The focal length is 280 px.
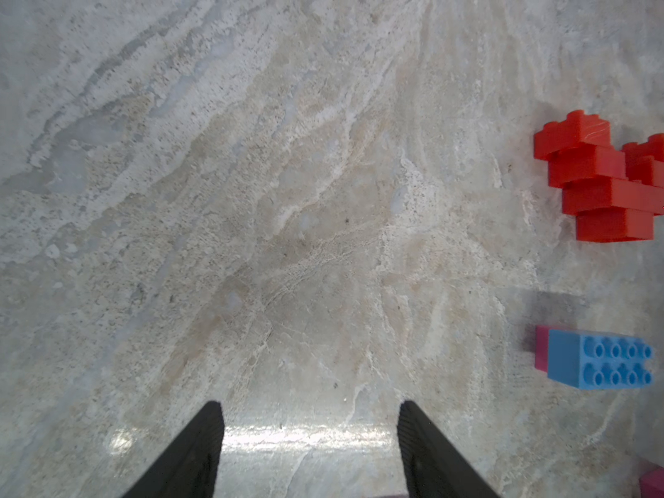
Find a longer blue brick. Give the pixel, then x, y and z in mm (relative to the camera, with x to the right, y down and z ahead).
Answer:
[600, 362], at (170, 68, 190)

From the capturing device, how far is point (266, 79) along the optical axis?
163 millimetres

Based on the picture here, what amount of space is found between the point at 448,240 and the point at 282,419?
0.15 m

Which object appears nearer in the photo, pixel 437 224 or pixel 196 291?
pixel 196 291

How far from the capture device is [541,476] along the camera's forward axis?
221mm

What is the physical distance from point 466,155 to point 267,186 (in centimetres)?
14.8

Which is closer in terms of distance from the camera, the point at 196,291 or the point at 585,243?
the point at 196,291

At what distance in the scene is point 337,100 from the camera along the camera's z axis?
179 millimetres

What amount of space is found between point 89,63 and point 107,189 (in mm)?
60

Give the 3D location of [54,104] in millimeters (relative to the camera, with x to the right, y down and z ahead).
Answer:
(-135, -66, 127)

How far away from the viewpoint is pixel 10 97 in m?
0.12

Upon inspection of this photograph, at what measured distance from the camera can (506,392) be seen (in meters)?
0.21

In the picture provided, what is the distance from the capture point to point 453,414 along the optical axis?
196mm

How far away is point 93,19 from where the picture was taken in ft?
0.44

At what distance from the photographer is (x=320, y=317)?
167 mm

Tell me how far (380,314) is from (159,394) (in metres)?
0.13

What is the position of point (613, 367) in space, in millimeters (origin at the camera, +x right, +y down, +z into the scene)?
(182, 72, 194)
